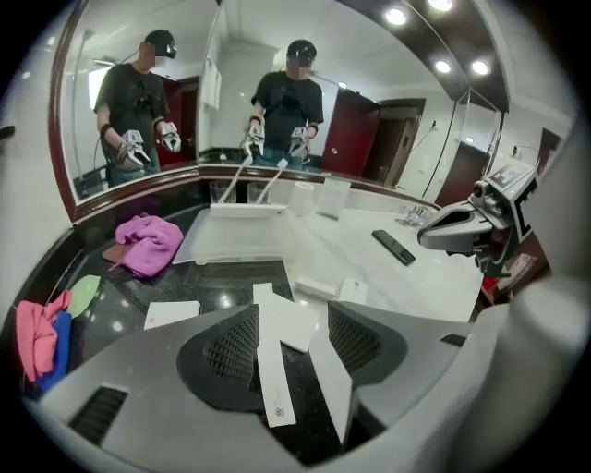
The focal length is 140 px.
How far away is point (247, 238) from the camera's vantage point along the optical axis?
27.4 centimetres

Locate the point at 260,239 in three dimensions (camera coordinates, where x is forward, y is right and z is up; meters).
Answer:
(0.278, -0.063, -0.012)

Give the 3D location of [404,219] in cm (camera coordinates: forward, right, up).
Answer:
(68.2, 65.4, 8.4)

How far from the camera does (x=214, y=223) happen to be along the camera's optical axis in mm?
292

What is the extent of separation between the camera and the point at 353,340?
76 mm

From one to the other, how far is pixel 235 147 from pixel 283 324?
1825mm

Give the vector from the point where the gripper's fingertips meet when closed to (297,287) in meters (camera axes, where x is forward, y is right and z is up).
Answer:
(0.125, 0.003, -0.042)

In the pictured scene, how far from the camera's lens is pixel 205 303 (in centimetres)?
19.0

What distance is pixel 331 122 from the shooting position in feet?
4.841

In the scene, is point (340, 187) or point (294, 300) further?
point (340, 187)

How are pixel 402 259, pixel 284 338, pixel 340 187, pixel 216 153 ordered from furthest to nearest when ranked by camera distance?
pixel 216 153 → pixel 340 187 → pixel 402 259 → pixel 284 338

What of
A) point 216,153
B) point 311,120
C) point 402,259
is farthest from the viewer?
point 216,153

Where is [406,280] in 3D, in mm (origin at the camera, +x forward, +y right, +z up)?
(302, 309, -126)

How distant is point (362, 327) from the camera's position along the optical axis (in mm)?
70

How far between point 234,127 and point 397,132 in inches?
80.82

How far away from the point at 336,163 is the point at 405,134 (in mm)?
1041

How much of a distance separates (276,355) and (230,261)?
0.188 metres

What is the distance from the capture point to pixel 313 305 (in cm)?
22.4

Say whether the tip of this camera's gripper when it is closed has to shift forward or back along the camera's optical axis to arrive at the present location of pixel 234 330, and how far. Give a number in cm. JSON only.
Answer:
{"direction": "back", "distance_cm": 3.6}

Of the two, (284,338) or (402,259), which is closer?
(284,338)

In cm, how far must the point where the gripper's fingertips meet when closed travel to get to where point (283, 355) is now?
12.1

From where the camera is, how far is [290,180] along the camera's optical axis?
457mm

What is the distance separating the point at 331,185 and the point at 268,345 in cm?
48.4

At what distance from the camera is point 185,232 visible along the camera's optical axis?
310 mm

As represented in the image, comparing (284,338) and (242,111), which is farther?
(242,111)

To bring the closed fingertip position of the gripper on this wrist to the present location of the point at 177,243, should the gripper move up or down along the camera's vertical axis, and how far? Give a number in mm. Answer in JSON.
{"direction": "up", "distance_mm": 32}

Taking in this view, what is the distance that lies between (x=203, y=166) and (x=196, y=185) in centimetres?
6.3
